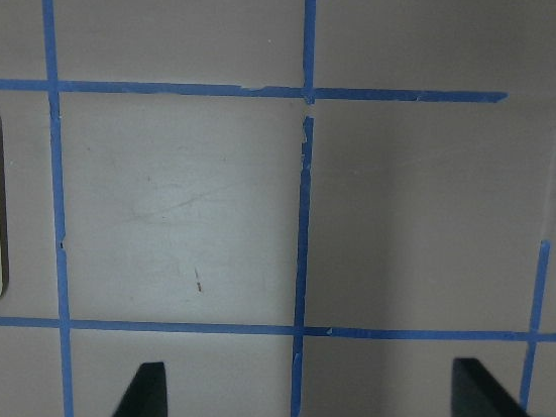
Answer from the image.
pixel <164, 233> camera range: 18.4 inches
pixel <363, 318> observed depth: 19.1 inches
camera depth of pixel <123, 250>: 18.5 inches
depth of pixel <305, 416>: 20.0 inches
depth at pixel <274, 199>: 18.1 inches
